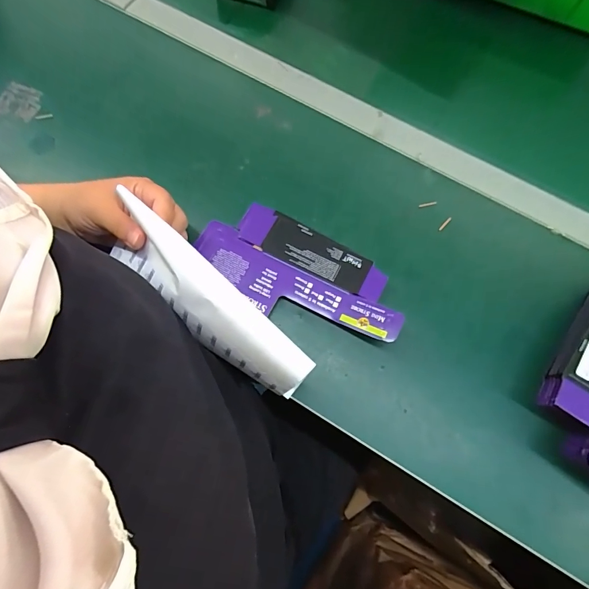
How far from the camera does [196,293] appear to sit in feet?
0.952

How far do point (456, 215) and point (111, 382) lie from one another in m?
0.366

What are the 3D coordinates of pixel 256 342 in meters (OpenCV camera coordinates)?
(-0.028, 0.035, 0.276)

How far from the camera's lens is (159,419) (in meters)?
0.218

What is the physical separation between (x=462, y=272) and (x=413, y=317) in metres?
0.071

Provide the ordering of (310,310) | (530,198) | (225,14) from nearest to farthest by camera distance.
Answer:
(310,310) < (530,198) < (225,14)

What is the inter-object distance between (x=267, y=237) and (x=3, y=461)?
0.931ft

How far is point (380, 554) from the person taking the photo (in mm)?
667

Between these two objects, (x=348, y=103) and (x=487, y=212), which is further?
(x=348, y=103)

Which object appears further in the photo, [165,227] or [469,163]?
[469,163]

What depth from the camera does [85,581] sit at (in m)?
0.150

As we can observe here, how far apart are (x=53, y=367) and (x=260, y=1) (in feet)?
1.766

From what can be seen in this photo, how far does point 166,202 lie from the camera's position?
1.088ft

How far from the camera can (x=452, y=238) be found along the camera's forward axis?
39.9cm

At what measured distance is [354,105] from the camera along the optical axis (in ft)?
1.473

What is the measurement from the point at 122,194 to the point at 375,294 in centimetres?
24.4

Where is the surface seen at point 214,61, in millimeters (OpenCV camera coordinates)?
(-101, -294, 473)

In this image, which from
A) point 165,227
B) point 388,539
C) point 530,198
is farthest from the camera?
point 388,539

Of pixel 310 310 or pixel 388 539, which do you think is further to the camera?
pixel 388 539

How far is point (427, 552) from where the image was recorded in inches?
30.02

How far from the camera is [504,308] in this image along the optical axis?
1.238 feet

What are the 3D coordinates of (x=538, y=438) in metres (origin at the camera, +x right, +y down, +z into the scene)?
(0.228, 0.134, 0.351)

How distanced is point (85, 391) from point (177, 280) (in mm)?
125
